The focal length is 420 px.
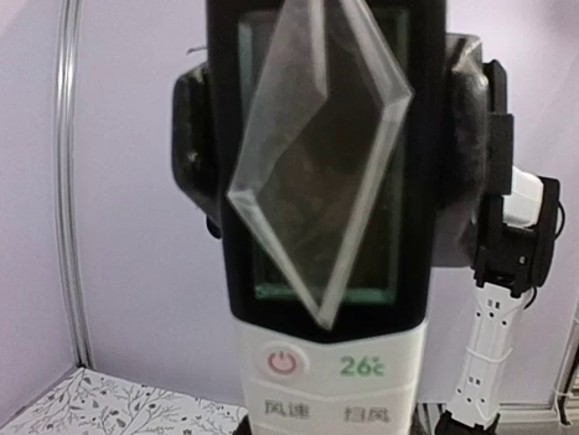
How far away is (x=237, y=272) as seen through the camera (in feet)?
0.188

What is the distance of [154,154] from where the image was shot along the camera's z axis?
750mm

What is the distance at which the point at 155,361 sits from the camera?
0.831 metres

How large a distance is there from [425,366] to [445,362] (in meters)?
0.038

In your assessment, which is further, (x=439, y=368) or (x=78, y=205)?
(x=78, y=205)

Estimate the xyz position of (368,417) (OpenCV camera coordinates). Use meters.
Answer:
(0.012, 0.032, 0.062)

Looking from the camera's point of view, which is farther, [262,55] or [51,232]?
[51,232]

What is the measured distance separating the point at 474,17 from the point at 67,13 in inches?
30.38

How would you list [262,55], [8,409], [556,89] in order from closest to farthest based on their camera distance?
[262,55] < [556,89] < [8,409]

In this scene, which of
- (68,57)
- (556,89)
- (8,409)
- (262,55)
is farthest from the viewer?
(68,57)

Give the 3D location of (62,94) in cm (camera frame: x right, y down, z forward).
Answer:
(-46.4, -24.6, 75.4)

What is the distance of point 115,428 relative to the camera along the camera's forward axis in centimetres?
64.0

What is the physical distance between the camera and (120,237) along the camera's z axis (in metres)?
0.796

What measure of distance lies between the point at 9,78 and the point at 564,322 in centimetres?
110.0

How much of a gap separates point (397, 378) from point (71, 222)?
0.890 m

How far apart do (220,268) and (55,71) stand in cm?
52.1

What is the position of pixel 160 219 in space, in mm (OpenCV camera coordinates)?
(-242, 5, 769)

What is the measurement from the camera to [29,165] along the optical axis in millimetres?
701

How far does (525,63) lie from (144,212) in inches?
28.67

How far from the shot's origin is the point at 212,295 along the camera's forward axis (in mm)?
773

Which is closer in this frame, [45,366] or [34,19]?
[34,19]

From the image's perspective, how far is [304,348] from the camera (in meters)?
0.059

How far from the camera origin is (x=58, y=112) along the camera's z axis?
75.8 centimetres
